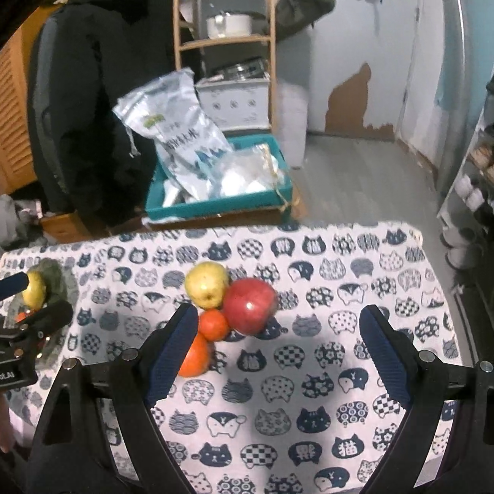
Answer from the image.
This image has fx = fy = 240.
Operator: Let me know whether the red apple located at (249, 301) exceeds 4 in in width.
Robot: No.
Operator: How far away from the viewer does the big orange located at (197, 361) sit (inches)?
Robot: 9.4 in.
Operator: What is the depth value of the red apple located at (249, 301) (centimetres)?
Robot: 26.9 cm.
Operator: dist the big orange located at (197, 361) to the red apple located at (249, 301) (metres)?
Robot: 0.098 m.
